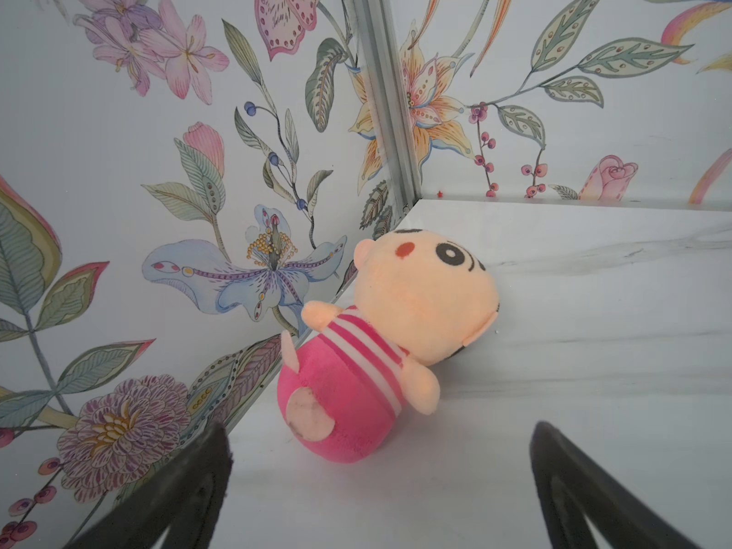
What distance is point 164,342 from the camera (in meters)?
0.275

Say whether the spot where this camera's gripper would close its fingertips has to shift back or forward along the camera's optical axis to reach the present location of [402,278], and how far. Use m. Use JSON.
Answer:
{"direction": "forward", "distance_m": 0.118}

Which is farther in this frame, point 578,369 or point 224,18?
point 224,18

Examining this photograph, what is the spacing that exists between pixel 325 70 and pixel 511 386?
36.8 centimetres

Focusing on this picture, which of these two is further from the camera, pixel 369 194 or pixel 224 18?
pixel 369 194

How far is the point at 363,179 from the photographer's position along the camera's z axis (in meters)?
0.454

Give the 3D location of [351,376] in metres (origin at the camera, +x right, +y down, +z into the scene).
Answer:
(-0.008, 0.058, 0.190)

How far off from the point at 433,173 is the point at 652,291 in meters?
0.329

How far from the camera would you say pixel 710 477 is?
6.21 inches

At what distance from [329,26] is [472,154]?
24.4cm

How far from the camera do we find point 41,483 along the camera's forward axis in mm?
226

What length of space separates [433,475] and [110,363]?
0.249m

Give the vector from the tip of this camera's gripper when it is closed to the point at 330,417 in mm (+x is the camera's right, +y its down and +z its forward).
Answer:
(-25, 30, 89)

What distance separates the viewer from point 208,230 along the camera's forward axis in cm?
28.9

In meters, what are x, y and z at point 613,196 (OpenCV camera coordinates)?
(0.318, -0.094, 0.377)

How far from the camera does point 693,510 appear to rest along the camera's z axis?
0.151 m

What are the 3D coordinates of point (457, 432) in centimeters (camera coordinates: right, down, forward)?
(6.3, 10.1, 21.0)

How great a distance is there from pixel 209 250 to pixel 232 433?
5.94 inches

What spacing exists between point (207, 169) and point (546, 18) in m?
0.382

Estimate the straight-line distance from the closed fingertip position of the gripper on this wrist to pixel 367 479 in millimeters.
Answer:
136

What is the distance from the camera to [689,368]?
19.4 cm

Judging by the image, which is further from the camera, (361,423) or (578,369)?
(578,369)

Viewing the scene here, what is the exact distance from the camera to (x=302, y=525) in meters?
0.200

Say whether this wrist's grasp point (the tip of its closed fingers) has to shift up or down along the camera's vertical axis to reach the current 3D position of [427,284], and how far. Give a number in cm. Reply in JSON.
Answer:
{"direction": "up", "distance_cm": 4.2}

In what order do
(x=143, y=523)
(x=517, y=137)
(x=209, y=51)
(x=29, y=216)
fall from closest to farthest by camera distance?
(x=143, y=523) → (x=29, y=216) → (x=209, y=51) → (x=517, y=137)

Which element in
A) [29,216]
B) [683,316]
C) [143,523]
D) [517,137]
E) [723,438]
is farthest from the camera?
[517,137]

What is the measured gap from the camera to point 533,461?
9.4 centimetres
